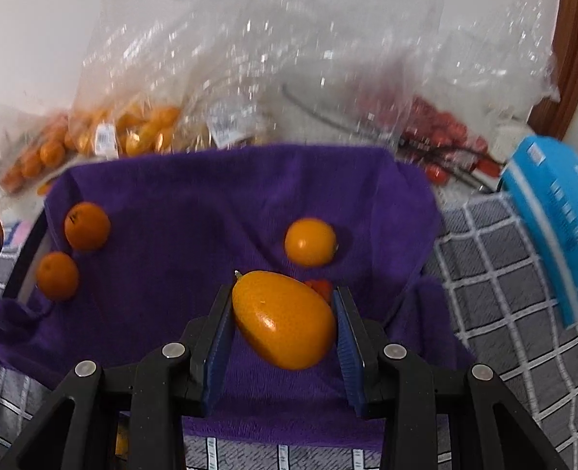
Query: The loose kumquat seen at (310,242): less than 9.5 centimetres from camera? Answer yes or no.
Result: No
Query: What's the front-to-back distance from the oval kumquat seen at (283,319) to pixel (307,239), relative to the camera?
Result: Just about 9.5 centimetres.
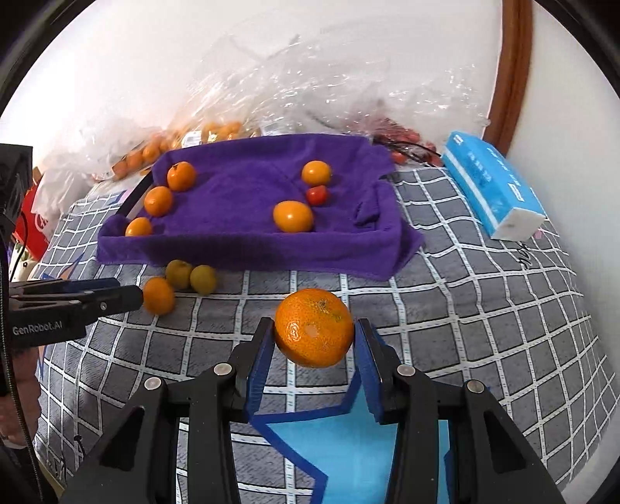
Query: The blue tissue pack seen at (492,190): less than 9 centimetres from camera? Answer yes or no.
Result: No
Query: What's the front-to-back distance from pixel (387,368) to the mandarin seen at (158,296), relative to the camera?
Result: Just about 9.1 centimetres.
